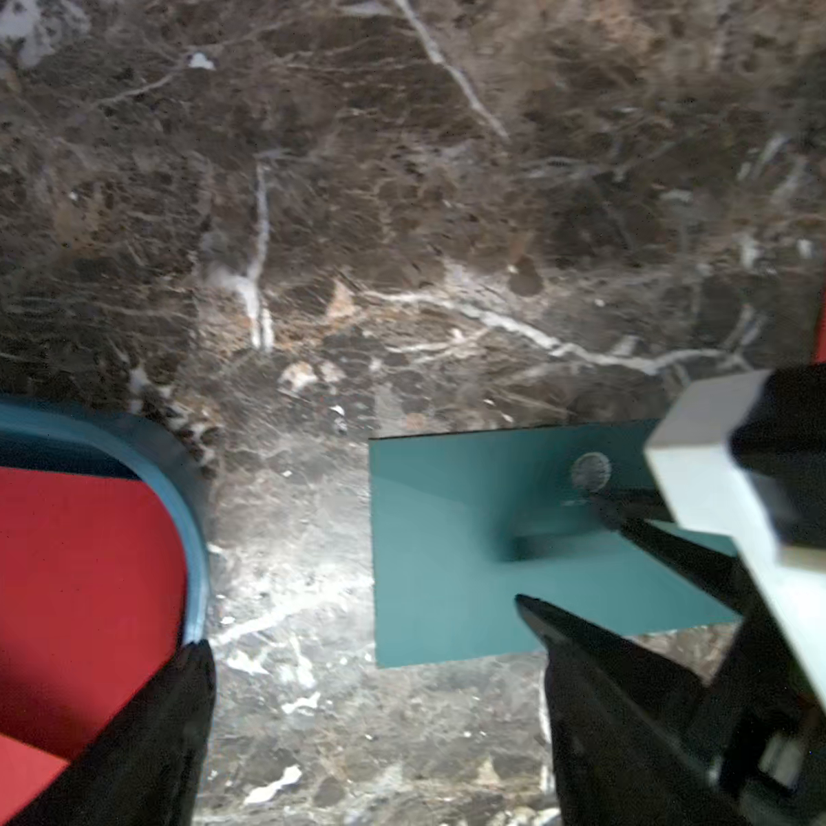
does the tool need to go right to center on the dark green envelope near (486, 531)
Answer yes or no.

Yes

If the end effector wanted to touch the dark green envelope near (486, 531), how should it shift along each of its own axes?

5.9 cm right, 6.9 cm down and 11.4 cm forward

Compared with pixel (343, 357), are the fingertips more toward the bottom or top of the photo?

Bottom

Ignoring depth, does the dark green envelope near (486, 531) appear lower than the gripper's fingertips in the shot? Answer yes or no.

No

